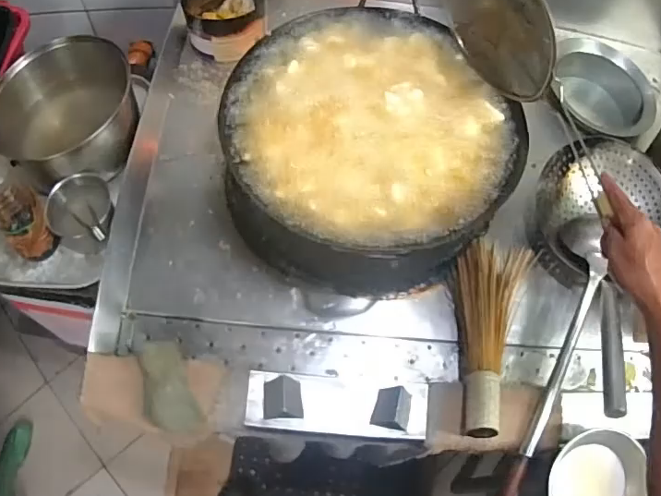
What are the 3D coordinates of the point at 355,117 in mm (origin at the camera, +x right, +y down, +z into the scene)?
(34, -181, 775)

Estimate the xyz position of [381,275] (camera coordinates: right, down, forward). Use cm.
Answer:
(7.4, 4.0, 82.7)

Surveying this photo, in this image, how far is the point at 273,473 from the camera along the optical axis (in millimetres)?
1371

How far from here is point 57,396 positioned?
4.609 feet

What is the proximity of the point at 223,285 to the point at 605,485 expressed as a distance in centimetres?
66.0

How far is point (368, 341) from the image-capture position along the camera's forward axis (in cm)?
86.2

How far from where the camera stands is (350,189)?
2.421 feet

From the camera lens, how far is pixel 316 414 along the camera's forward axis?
2.475 feet

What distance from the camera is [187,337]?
830mm

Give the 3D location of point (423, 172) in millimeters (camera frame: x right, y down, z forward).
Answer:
(124, -101, 751)

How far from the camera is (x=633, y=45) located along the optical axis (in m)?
1.095

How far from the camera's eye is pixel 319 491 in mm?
1359

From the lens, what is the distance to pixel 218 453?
137.7 centimetres
